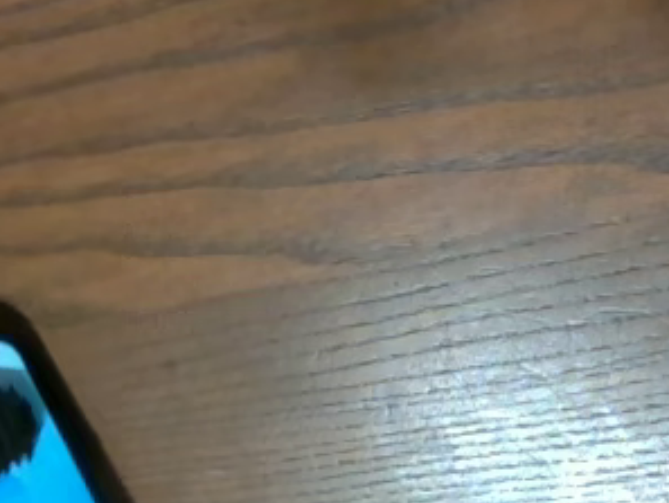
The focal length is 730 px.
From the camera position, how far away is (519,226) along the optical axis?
0.561 feet

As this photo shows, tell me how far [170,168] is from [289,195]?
0.032m

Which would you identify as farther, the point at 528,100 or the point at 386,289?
the point at 386,289

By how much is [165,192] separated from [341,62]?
5.8 cm

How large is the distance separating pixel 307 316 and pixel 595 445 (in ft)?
0.268

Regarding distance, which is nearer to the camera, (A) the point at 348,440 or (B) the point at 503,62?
(B) the point at 503,62

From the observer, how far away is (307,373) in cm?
19.8

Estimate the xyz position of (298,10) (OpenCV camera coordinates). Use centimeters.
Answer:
(-0.8, -5.5, 17.3)

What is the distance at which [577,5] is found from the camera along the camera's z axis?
15.5 cm

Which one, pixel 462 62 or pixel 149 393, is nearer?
pixel 462 62

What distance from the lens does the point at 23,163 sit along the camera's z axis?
20.6 centimetres

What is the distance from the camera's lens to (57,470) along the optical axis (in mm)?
222

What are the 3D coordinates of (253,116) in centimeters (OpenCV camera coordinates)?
(-1.9, -3.3, 18.3)

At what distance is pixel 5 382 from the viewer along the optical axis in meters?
0.216

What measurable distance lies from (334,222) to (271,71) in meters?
0.039

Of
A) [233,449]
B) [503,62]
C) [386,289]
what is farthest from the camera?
[233,449]

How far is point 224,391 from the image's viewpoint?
0.678 ft

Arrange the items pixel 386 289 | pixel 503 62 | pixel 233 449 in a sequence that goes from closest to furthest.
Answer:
1. pixel 503 62
2. pixel 386 289
3. pixel 233 449

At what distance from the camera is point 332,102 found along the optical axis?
177 millimetres

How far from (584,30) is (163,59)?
3.92 inches

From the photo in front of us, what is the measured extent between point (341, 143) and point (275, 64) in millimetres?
24

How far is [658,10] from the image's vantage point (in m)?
0.151

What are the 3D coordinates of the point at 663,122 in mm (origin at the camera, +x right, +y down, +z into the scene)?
(72, -28, 156)
